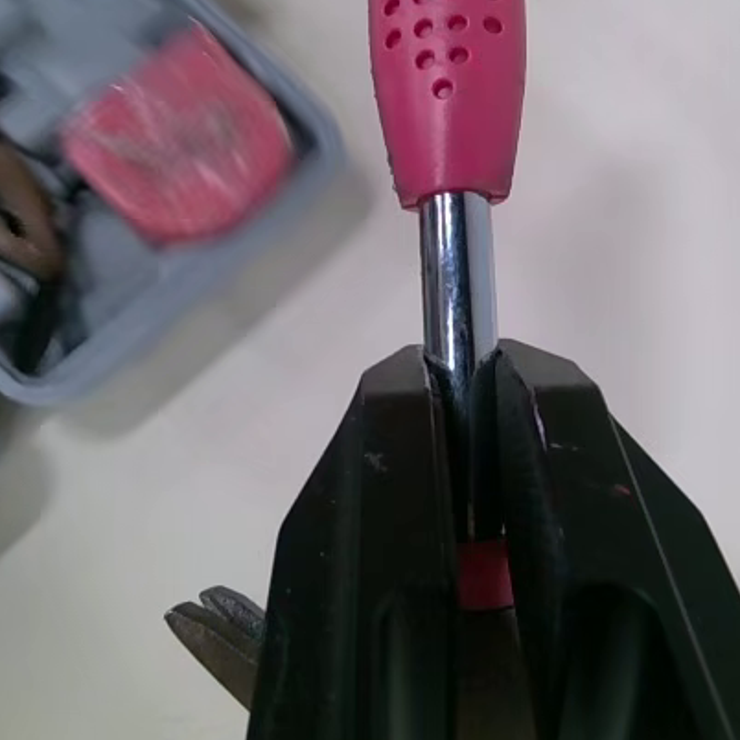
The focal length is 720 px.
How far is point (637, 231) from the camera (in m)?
0.229
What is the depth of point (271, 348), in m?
0.202
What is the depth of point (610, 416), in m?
0.073
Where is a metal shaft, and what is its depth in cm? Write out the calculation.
Pixel: (453, 219)
Edge pixels: (453, 193), (472, 539)
Span in the image = √((472 - 453)² + (539 - 193)²) = 347 px
Physical span ≈ 4.5 cm
Distance from the camera = focal length · physical span / span in the image = 720 · 4.5 / 347 = 9.3 cm
